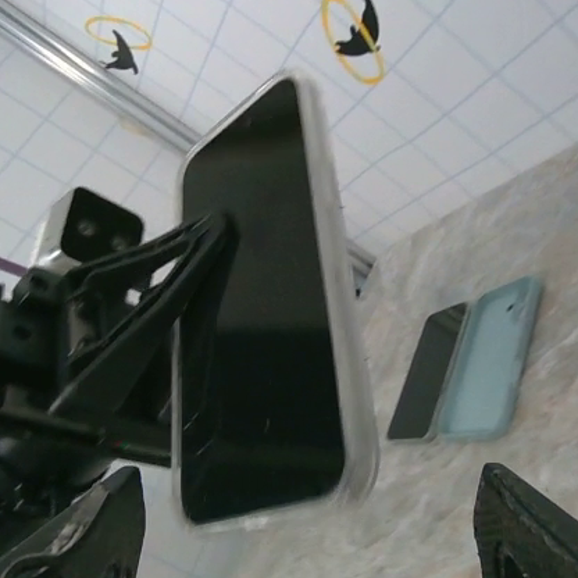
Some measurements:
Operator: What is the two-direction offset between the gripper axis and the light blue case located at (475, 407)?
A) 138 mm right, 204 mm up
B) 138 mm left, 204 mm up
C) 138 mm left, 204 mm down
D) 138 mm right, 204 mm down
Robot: D) 138 mm right, 204 mm down
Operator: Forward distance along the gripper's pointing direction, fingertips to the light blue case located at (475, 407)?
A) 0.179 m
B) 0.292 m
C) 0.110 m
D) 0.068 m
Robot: B) 0.292 m
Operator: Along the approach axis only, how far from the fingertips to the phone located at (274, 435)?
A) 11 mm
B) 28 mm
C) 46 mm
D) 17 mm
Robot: C) 46 mm
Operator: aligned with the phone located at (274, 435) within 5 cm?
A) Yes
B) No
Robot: A) Yes
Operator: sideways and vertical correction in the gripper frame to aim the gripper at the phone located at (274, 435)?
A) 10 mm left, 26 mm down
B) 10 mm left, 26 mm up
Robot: A) 10 mm left, 26 mm down
